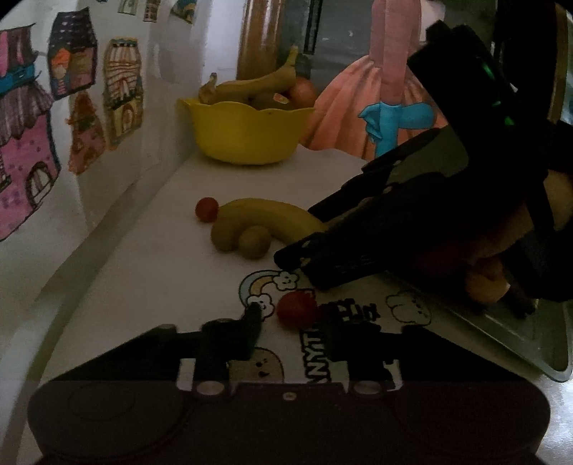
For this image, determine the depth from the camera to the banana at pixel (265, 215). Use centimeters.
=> 23.8 cm
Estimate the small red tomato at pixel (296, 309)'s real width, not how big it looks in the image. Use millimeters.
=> 26 mm
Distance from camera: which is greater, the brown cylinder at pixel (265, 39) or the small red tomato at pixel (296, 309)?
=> The brown cylinder
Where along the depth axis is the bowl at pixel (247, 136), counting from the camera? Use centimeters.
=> 34.1 cm
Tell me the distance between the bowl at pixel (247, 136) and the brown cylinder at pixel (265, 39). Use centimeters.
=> 25.3 cm
